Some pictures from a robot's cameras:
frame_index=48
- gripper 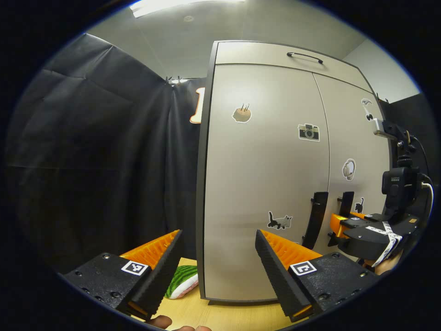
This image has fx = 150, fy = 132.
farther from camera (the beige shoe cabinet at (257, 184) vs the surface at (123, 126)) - The surface at (123, 126).
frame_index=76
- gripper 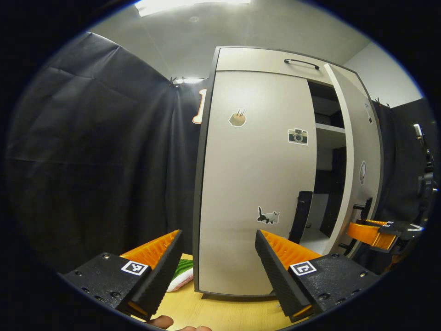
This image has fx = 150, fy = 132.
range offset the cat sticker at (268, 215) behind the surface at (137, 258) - 215 millimeters.
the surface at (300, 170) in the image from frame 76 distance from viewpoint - 282 millimeters.
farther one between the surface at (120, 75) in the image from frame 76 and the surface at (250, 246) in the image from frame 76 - The surface at (120, 75) in the image from frame 76.
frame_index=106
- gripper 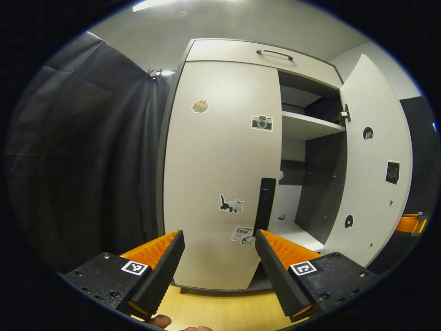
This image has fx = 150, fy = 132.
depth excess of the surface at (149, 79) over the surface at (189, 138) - 577 millimeters.
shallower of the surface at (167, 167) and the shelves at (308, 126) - The surface at (167, 167).
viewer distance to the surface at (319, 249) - 323 millimeters.
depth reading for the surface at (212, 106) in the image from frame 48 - 278 millimeters.
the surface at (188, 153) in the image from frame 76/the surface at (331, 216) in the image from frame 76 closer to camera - The surface at (331, 216) in the image from frame 76.
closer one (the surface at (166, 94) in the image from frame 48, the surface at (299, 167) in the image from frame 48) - The surface at (299, 167) in the image from frame 48.
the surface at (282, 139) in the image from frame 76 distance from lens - 291 millimeters.
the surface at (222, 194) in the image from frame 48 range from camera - 266 millimeters.
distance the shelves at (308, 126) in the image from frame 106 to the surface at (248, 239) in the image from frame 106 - 398 millimeters.
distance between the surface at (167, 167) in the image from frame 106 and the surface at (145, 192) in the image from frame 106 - 703 millimeters.
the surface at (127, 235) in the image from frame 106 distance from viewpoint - 664 millimeters.
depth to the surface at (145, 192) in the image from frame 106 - 853 millimeters.
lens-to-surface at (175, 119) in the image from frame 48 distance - 922 millimeters.
